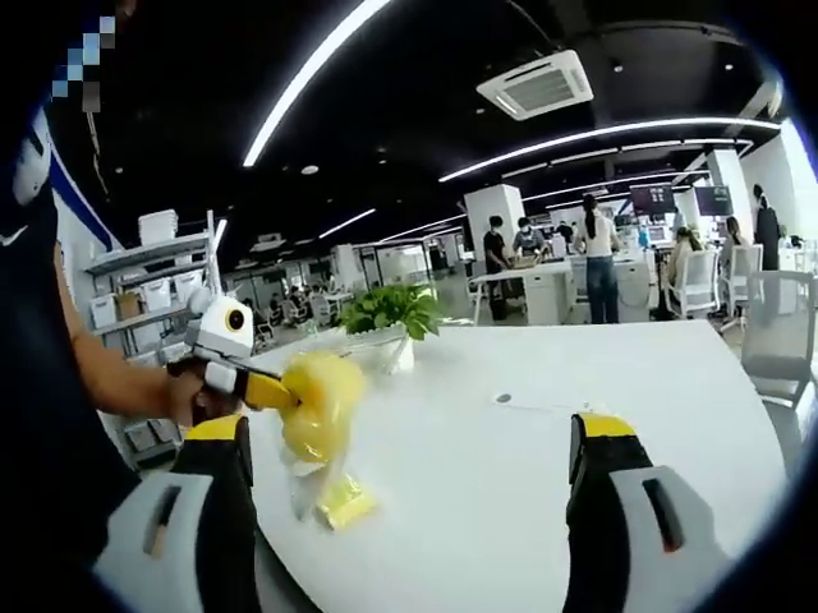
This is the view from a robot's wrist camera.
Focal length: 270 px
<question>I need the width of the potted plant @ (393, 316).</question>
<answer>9.7 inches.</answer>
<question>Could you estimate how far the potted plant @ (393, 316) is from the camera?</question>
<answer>35.5 inches.</answer>
